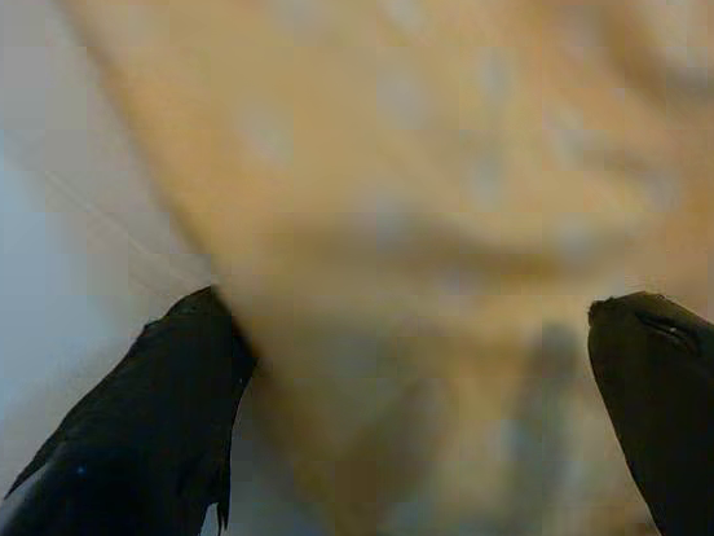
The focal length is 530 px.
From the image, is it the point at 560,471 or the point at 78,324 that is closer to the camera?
the point at 78,324

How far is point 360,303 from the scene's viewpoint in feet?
0.32

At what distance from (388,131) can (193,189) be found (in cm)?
3.8

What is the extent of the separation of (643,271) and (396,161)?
0.07 metres

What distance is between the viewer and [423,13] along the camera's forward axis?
111 mm

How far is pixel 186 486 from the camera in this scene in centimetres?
7.1

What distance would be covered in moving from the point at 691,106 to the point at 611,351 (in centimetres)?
7.6

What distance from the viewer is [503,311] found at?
0.385 ft

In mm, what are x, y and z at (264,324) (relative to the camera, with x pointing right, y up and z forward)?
(-16, -10, 94)

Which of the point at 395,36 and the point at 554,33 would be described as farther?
the point at 554,33

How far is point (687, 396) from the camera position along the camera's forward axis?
70 mm

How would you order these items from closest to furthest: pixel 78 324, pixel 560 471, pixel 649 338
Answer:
pixel 649 338
pixel 78 324
pixel 560 471

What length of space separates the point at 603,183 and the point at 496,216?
0.04 meters

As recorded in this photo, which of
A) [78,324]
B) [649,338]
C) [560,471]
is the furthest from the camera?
[560,471]

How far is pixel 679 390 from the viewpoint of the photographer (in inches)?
2.81

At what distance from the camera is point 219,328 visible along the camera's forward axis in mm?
87

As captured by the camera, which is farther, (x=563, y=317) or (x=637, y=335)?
(x=563, y=317)

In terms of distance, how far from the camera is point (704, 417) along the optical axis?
2.61 inches

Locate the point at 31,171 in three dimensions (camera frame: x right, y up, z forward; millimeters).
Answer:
(-62, 18, 104)

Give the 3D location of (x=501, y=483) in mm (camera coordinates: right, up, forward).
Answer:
(34, -51, 121)

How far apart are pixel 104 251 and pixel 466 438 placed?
0.09m

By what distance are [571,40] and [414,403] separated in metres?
0.10

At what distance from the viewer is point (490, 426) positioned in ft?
0.39
